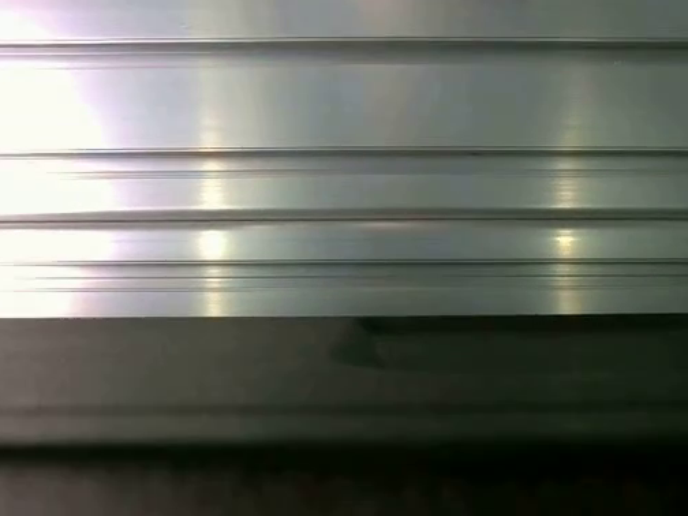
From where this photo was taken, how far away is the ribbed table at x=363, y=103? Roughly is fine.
8 in
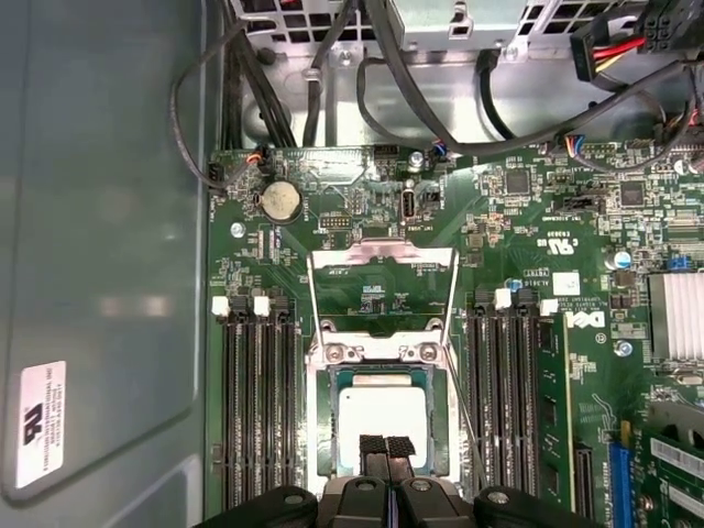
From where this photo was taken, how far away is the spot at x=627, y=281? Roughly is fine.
8 in
